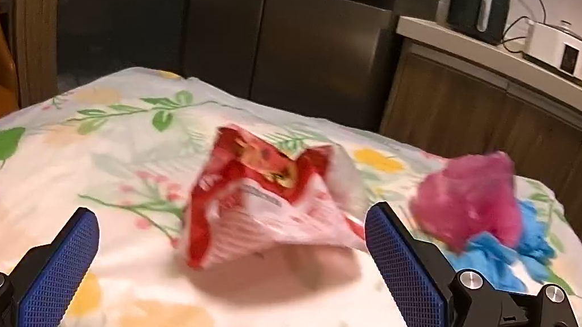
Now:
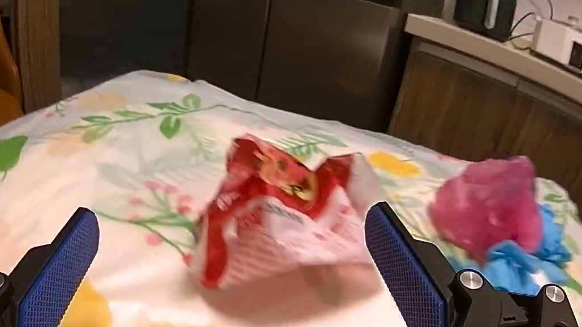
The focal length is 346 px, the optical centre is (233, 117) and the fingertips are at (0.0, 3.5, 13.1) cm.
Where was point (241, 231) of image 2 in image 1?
[222, 212]
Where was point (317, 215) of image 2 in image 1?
[295, 200]
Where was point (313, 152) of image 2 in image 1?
[298, 146]
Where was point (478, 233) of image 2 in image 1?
[458, 226]
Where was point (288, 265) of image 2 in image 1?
[265, 243]
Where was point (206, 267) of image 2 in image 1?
[190, 247]
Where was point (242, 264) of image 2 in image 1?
[224, 244]
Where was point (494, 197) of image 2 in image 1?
[473, 192]
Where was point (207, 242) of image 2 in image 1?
[191, 222]
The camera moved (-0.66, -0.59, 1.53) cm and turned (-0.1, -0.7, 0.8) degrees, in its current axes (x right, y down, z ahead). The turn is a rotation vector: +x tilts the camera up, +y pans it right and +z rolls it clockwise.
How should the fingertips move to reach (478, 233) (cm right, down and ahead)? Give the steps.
Same point in image 1: (458, 226)
Lens distortion: too large to triangulate
Depth by eye ~ 22.0 cm
Right of the camera ~ 20.3 cm
Down from the camera ~ 9.6 cm
From the fingertips = (right, down, depth) - fingertips = (20.3, 9.6, 22.0) - (0.0, 3.5, 13.1) = (20.3, 6.1, 8.9) cm
Between the fingers? no
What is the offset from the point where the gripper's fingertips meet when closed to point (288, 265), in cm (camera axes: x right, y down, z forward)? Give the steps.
Same point in image 1: (265, 243)
Lens distortion: too large to triangulate
Depth by eye ~ 14.4 cm
Right of the camera ~ 2.5 cm
Down from the camera ~ 6.7 cm
From the fingertips = (right, down, depth) - fingertips = (2.5, 6.7, 14.4) - (0.0, 3.5, 13.1) = (2.5, 3.2, 1.3) cm
Between the fingers? no
